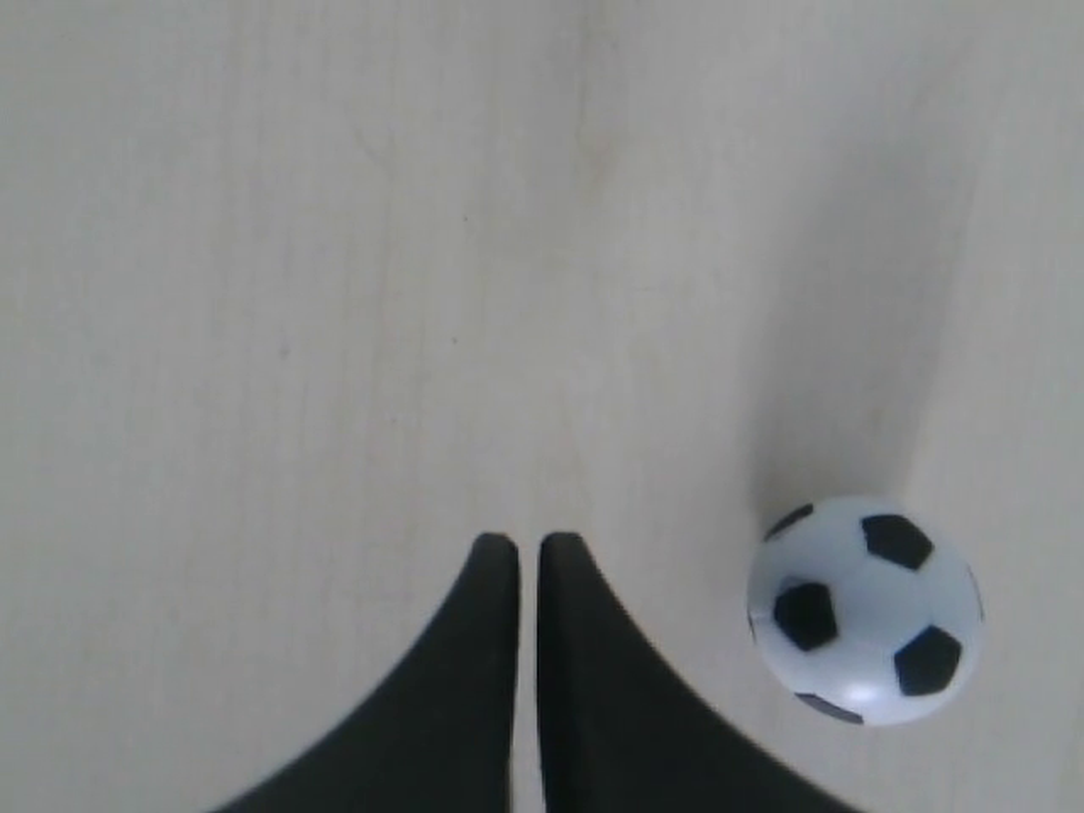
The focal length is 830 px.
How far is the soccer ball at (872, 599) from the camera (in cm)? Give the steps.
Actual size ≈ 3.2 cm
Edges: (801, 700), (923, 528)
Apparent size = sqrt((923 - 801)^2 + (700 - 528)^2) = 211 px
Depth = focal length * actual size / apparent size = 830 * 3.2 / 211 = 12.6 cm
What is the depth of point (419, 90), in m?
0.13
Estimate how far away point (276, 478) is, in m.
0.14
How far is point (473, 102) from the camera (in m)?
0.13
